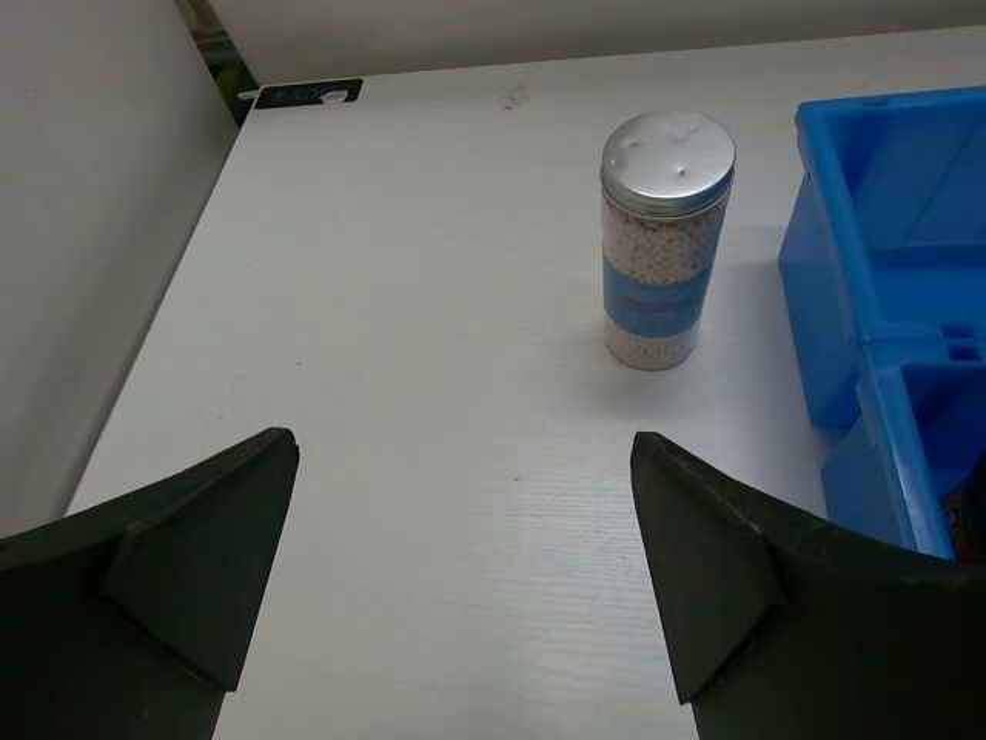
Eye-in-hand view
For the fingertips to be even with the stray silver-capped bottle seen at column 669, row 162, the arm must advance 6.4 inches.
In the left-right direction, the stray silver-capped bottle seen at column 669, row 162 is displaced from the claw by 3.5 inches right.
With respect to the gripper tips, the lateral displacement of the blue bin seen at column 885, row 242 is 10.4 inches right.
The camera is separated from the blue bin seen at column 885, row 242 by 15.2 inches.
